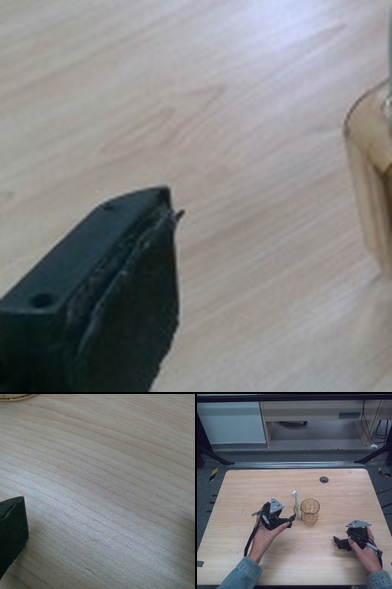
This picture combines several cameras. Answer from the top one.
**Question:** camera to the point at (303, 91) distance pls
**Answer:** 10.7 inches

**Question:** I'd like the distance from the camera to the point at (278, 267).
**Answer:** 8.5 inches

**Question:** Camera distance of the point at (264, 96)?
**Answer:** 10.8 inches

